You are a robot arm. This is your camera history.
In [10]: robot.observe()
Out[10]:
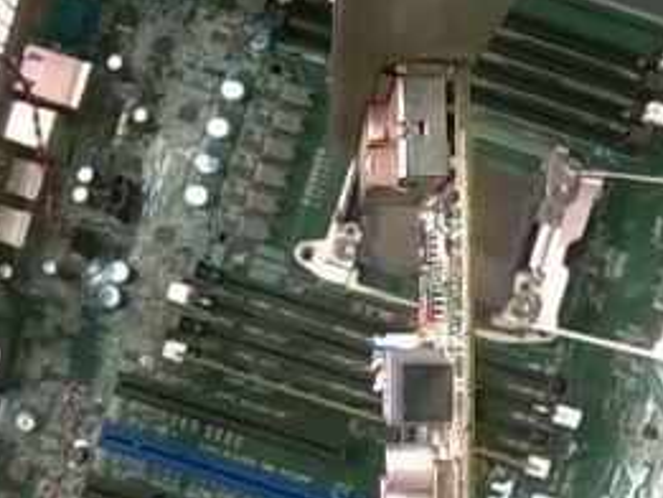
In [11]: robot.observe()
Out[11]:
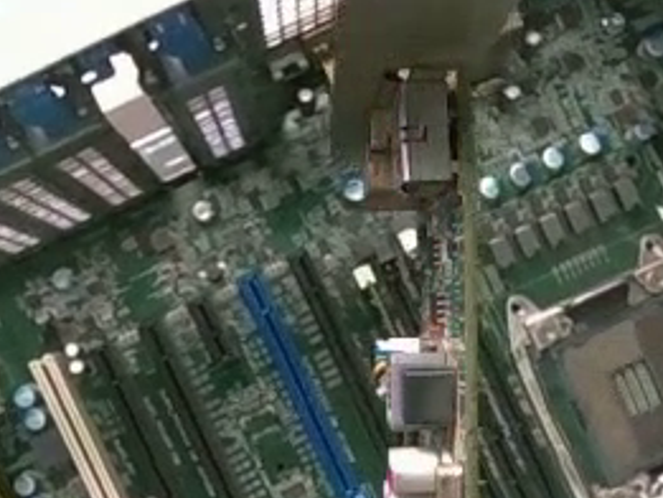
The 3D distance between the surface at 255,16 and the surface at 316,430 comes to 14.6 cm.
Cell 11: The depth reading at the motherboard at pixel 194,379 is 37.5 cm.
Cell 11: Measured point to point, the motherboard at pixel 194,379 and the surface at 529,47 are 17.7 cm apart.
